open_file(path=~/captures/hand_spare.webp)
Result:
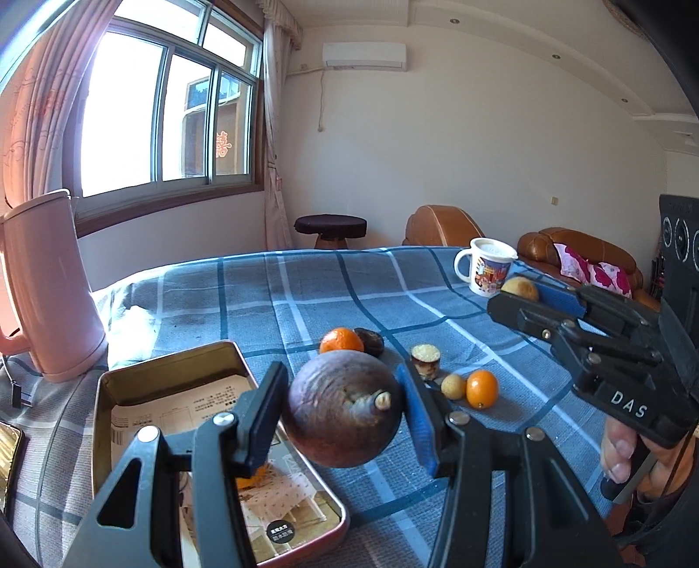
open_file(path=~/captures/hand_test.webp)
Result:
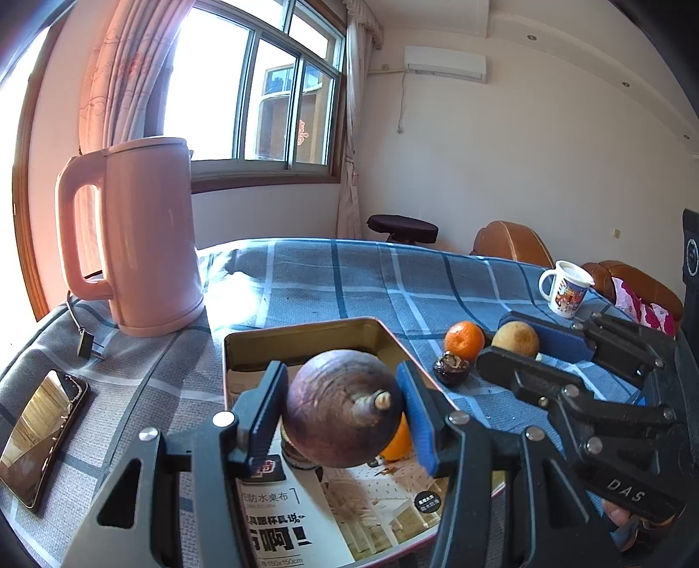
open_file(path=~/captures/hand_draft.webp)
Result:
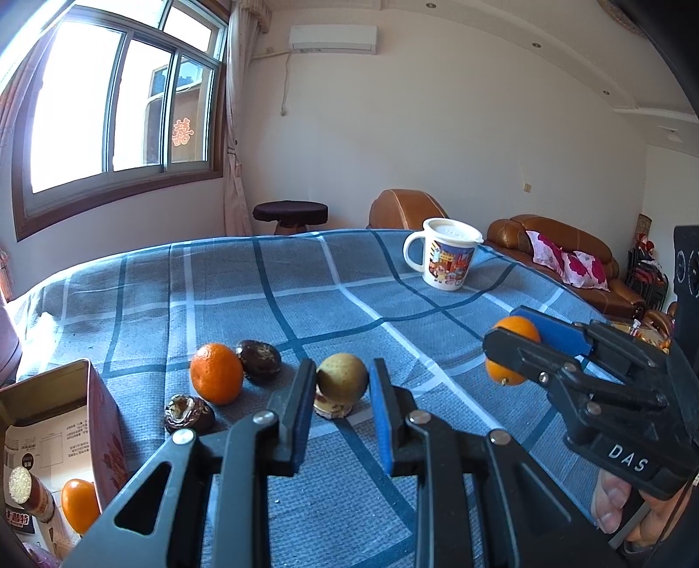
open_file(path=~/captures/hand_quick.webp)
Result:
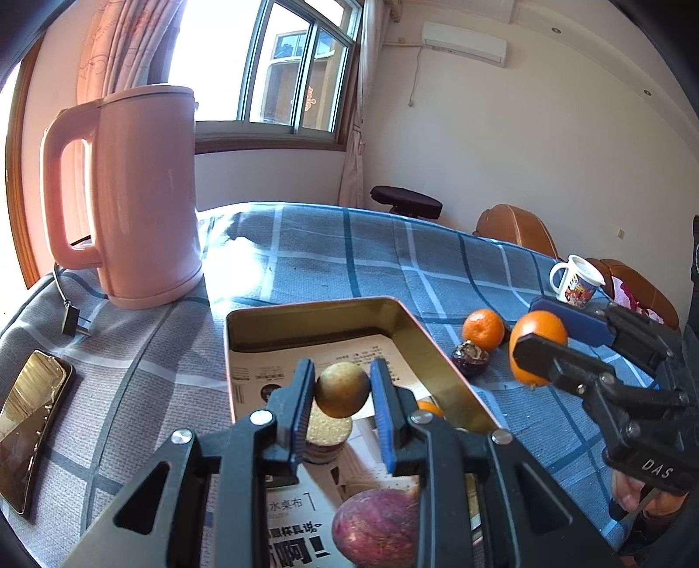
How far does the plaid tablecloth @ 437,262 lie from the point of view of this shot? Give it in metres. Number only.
0.40
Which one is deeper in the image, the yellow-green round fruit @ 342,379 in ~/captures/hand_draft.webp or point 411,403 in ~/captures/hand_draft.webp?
yellow-green round fruit @ 342,379 in ~/captures/hand_draft.webp
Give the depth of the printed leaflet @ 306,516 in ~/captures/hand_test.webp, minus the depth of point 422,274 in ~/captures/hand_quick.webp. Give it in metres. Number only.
-0.25
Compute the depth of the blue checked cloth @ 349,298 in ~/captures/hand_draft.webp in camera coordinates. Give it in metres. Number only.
0.36
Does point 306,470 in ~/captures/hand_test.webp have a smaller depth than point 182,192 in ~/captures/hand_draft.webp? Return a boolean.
true
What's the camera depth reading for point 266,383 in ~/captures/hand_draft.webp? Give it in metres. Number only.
0.21
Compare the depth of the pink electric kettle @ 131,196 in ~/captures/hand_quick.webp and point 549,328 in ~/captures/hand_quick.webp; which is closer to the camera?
point 549,328 in ~/captures/hand_quick.webp
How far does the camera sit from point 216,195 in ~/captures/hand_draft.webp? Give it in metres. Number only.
1.94
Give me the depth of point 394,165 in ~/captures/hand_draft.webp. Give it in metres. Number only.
2.16
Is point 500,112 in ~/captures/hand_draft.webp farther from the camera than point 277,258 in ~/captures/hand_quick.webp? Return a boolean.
true
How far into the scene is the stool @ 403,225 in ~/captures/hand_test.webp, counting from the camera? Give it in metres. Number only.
2.01
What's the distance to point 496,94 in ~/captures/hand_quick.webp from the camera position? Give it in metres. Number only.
1.55
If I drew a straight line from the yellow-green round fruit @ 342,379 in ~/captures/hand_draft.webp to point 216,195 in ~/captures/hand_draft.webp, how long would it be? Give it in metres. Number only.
2.29
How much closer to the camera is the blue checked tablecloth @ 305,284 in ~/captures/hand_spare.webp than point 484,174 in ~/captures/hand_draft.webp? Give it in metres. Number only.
1.66
